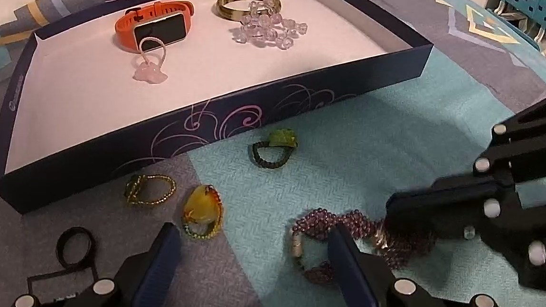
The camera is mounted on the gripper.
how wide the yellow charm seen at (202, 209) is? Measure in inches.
0.7 inches.
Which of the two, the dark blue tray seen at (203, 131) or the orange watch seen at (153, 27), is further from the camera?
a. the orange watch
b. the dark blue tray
a. the orange watch
